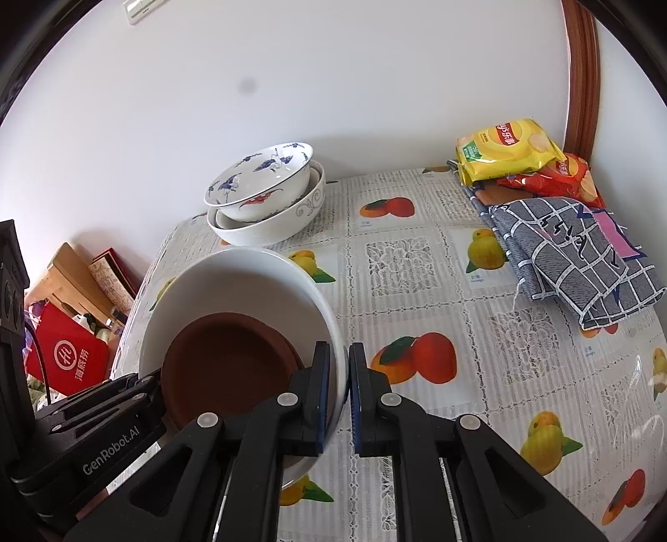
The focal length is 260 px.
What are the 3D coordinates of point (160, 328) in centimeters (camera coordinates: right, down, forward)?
(-10.7, 2.7, 12.6)

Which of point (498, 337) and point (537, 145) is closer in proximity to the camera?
point (498, 337)

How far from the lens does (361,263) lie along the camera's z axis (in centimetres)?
31.6

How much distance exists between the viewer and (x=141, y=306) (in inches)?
14.58

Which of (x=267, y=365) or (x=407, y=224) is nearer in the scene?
(x=267, y=365)

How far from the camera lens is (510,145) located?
0.285 metres

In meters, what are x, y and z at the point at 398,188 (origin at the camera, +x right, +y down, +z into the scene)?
(0.101, -0.163, 0.406)

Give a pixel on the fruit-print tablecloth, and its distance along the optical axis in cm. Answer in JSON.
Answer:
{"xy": [416, 259], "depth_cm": 30.3}

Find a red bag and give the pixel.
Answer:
(66, 359)

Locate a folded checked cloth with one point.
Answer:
(575,259)

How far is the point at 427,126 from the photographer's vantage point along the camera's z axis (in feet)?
1.270

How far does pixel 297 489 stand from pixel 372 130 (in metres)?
0.522

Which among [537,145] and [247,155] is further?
[247,155]

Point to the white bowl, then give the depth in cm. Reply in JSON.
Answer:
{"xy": [234, 283], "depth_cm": 13.9}

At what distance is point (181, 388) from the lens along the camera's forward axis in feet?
0.342

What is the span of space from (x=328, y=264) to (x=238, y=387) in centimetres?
22.3

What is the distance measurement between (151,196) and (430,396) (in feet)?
2.160

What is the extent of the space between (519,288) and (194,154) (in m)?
0.589

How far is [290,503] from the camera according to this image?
166mm

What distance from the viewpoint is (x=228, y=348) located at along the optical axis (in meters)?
0.121

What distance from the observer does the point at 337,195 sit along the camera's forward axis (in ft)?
1.403
